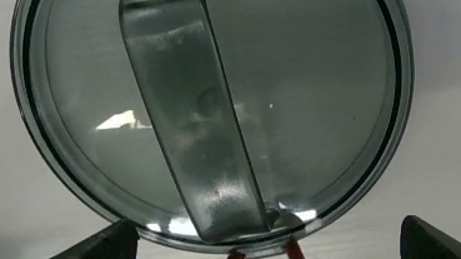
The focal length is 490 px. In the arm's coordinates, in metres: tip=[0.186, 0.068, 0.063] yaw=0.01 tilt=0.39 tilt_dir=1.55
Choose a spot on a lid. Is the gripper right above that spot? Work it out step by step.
Lid: at (213, 45)
Where the gripper would land: (262, 208)
Error right in the image ≈ -0.013 m
Error up in the image ≈ 0.054 m
Image right, in the arm's axes = (cos(yaw), sin(yaw)) = (cos(0.01), sin(0.01)) = (1.000, 0.010)
Image up, in the arm's axes = (-sin(yaw), cos(yaw)) = (-0.010, 1.000)
Move = error right × image right + error up × image up = -0.013 × (1.000, 0.010) + 0.054 × (-0.010, 1.000) = (-0.014, 0.054) m
Goal = tip + move = (0.186, 0.068) + (-0.014, 0.054) = (0.172, 0.122) m
Length of the move = √((-0.014)² + 0.054²) = 0.056 m
Lined up (within 0.02 m)? 0.056 ≥ 0.02, so no
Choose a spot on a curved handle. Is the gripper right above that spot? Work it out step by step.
Curved handle: at (168, 34)
Where the gripper would land: (262, 208)
Error right in the image ≈ -0.024 m
Error up in the image ≈ 0.057 m
Image right, in the arm's axes = (cos(yaw), sin(yaw)) = (cos(0.01), sin(0.01)) = (1.000, 0.010)
Image up, in the arm's axes = (-sin(yaw), cos(yaw)) = (-0.010, 1.000)
Move = error right × image right + error up × image up = -0.024 × (1.000, 0.010) + 0.057 × (-0.010, 1.000) = (-0.025, 0.057) m
Goal = tip + move = (0.186, 0.068) + (-0.025, 0.057) = (0.161, 0.125) m
Length of the move = √((-0.025)² + 0.057²) = 0.062 m
Lined up (within 0.02 m)? 0.062 ≥ 0.02, so no
